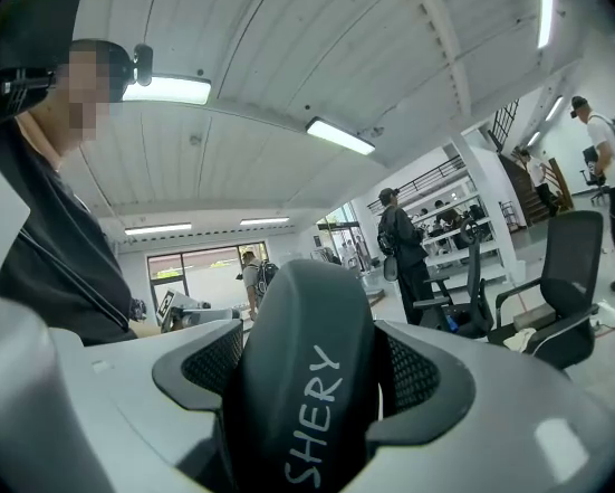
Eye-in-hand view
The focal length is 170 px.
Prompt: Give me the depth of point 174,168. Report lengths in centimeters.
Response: 177.8 cm

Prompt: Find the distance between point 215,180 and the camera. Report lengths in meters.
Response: 2.382 m

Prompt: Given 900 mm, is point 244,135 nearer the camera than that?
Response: No

